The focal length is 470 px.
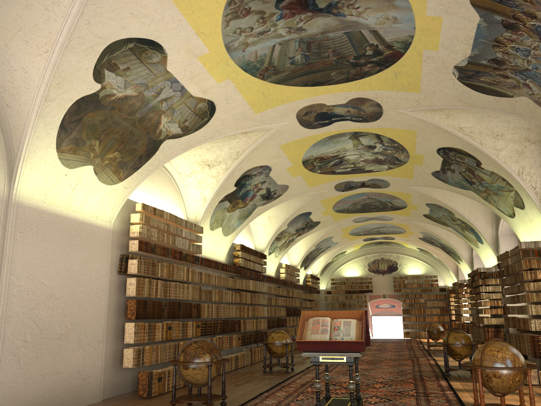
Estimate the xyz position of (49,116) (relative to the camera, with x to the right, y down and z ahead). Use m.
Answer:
(-4.11, -1.79, 8.74)

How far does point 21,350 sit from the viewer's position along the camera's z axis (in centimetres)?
868

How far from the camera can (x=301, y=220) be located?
24163mm

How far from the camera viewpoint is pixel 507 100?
1015 centimetres

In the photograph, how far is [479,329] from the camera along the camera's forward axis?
21331mm

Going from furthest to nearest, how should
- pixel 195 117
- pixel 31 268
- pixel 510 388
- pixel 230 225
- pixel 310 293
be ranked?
pixel 310 293 > pixel 230 225 > pixel 195 117 > pixel 31 268 > pixel 510 388

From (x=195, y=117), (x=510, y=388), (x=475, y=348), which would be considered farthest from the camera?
(x=475, y=348)

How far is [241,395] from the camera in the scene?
37.3 ft

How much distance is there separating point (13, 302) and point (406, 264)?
111 ft

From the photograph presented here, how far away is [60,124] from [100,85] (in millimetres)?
1080

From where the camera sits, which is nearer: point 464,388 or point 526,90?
point 526,90

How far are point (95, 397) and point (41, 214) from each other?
4.38 metres

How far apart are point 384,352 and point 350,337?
1576 cm

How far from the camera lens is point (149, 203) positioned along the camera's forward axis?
13767 mm

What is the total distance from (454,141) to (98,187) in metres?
9.92

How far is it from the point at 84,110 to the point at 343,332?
661 cm

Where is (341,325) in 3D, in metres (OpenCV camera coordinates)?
(1.34, 2.14, 8.89)

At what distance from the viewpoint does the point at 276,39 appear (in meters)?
9.66

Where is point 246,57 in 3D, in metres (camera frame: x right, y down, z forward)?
(-0.52, -3.34, 10.11)

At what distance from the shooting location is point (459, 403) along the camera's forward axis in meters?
9.99

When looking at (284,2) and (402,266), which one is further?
(402,266)

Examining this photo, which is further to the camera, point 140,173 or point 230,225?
point 230,225

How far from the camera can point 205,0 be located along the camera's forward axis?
8243 mm
